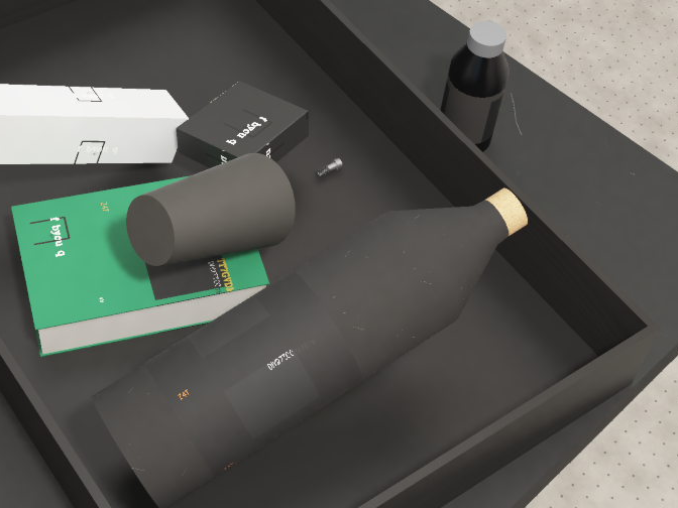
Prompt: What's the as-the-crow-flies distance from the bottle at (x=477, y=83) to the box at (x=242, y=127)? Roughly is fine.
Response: 20 centimeters

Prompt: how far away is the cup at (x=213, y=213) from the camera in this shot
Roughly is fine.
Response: 85 centimeters

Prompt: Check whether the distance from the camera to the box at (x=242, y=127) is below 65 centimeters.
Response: No

